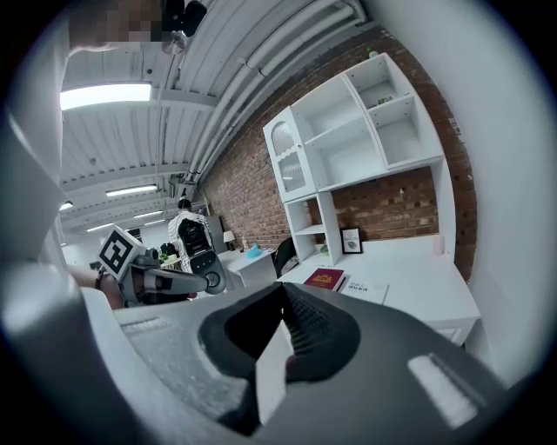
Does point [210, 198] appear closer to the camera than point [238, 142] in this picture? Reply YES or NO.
NO

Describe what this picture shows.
A wide-angle view from a gripper shows a white desk and hutch with books and a framed picture on it, against a brick wall in a large room with a metal ceiling and strip lights.

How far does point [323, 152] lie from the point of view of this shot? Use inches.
36.9 in or so.

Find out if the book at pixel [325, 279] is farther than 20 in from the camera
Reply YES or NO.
YES

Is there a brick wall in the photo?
Yes, there is a brick wall behind the shelves.

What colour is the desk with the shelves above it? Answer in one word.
White

